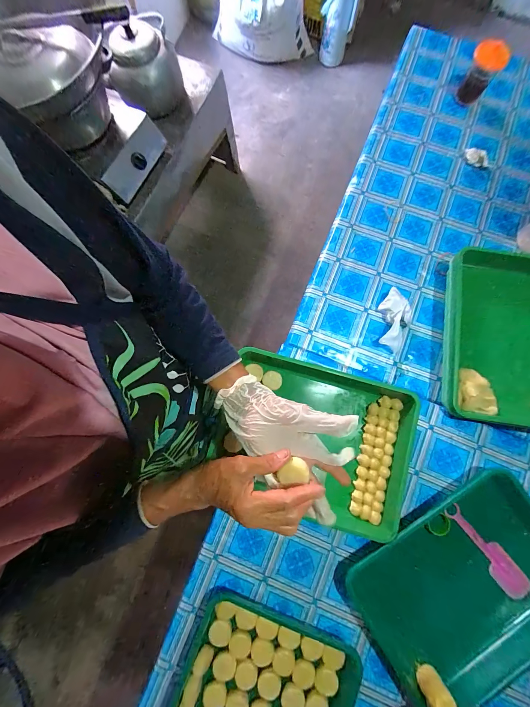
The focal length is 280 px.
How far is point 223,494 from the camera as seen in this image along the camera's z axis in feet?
0.987

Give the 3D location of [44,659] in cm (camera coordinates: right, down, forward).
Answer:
(-89.0, 124.2, 109.5)

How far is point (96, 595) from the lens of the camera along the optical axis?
3.772ft

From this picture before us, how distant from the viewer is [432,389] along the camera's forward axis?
59.6cm

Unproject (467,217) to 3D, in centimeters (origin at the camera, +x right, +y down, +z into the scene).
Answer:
(49.0, -32.6, 66.8)

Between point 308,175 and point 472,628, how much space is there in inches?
72.36

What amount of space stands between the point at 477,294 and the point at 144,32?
1.284 metres

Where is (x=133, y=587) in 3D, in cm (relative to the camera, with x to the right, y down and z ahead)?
(-56.3, 100.7, 116.4)

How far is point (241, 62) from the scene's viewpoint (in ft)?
5.702

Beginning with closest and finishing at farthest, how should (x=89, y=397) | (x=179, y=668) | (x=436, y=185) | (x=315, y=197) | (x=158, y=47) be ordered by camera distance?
(x=89, y=397) → (x=179, y=668) → (x=436, y=185) → (x=158, y=47) → (x=315, y=197)

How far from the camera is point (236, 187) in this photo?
1.529m

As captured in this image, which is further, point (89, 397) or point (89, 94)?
point (89, 94)

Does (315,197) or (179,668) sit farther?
(315,197)

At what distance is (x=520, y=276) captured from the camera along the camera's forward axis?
0.592m

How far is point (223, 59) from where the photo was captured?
1832 millimetres

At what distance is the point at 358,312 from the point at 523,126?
693 mm

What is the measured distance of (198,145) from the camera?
121.7cm

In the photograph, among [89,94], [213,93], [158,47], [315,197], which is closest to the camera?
[89,94]

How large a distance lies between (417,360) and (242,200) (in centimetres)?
134.8

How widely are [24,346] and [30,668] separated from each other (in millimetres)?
1773

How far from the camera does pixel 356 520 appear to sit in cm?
49.8

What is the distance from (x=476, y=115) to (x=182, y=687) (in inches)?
54.29
